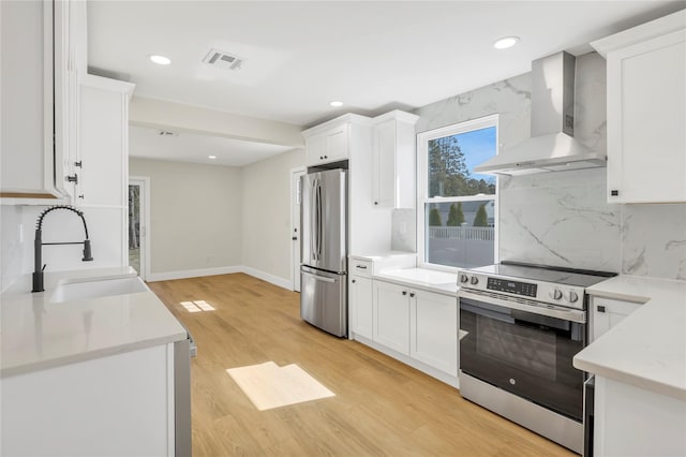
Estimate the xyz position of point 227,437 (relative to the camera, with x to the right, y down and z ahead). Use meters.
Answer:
(-0.70, 1.26, 2.16)

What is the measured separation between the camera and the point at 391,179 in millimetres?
3766

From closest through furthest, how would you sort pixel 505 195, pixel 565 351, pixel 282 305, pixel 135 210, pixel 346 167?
pixel 565 351 < pixel 505 195 < pixel 346 167 < pixel 282 305 < pixel 135 210

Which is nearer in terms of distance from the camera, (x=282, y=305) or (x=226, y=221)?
(x=282, y=305)

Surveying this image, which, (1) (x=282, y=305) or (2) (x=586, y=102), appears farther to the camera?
(1) (x=282, y=305)

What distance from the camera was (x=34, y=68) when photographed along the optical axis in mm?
963

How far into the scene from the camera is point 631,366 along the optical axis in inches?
35.9

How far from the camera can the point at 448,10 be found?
2051 millimetres

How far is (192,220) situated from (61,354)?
705cm

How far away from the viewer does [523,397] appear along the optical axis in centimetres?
228

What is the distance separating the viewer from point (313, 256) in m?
4.18

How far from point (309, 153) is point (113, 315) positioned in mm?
3305

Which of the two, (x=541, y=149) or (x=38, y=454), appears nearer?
(x=38, y=454)

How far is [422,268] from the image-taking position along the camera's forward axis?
3.78 metres

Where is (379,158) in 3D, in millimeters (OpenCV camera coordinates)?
(406, -770, 3908)

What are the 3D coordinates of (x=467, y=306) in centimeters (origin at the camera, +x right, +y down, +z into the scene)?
(91, 57, 259)

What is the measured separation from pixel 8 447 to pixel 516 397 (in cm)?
249

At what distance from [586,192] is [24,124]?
306cm

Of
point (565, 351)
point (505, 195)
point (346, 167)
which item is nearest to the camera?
point (565, 351)

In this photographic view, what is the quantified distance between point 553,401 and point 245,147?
17.6 ft

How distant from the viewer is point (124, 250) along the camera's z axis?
2.91 meters

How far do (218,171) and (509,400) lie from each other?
283 inches

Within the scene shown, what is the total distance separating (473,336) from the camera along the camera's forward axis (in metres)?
2.57
